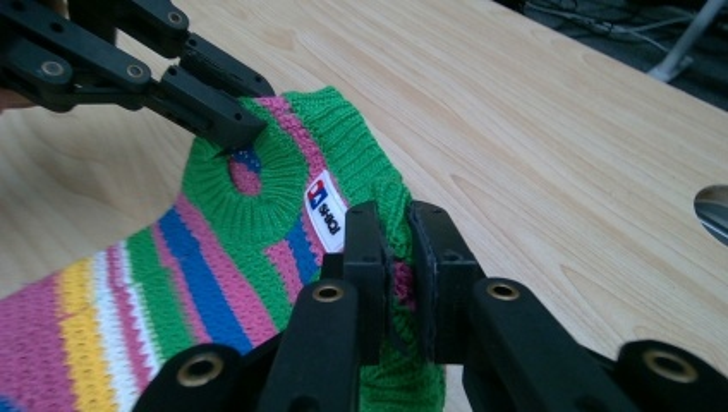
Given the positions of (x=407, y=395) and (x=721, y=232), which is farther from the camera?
(x=721, y=232)

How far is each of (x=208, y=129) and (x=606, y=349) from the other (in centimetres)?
19.8

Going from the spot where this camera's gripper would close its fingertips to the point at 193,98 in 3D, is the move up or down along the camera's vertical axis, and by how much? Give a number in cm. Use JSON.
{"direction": "up", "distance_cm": 5.1}

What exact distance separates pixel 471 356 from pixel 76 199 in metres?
0.24

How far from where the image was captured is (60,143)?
0.791ft

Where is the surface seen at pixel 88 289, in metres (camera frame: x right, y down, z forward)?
(-0.126, 0.038, 0.170)

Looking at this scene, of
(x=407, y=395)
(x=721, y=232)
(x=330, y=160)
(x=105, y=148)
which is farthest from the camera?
(x=105, y=148)

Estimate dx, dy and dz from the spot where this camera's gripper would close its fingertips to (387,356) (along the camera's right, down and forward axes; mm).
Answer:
(-3, 28, -21)

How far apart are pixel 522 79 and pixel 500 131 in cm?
5.8

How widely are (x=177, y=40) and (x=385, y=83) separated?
148 millimetres

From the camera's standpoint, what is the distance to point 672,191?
21.2 cm

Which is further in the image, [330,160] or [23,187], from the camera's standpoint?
[23,187]

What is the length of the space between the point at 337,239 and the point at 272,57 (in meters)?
0.22

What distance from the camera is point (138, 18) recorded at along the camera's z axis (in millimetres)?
158

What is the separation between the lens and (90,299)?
0.17 meters

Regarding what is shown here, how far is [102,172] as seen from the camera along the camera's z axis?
0.23 m

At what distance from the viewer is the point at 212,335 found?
0.500 ft

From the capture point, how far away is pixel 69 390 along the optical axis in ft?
0.48

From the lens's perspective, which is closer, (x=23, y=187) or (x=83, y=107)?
(x=23, y=187)

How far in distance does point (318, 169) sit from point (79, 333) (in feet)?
0.41

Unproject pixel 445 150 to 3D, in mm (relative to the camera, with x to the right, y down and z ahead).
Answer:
(52, -36, 233)

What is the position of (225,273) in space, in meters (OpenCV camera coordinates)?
(-0.062, 0.030, 0.170)

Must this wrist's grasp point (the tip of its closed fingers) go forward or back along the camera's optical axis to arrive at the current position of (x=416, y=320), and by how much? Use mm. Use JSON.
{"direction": "back", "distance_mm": 21}

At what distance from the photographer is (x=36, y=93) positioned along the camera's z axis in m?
0.13

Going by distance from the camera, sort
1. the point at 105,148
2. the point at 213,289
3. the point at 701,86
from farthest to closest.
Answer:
1. the point at 701,86
2. the point at 105,148
3. the point at 213,289

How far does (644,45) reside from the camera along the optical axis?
1431 mm

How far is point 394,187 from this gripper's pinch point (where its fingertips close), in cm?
1.4
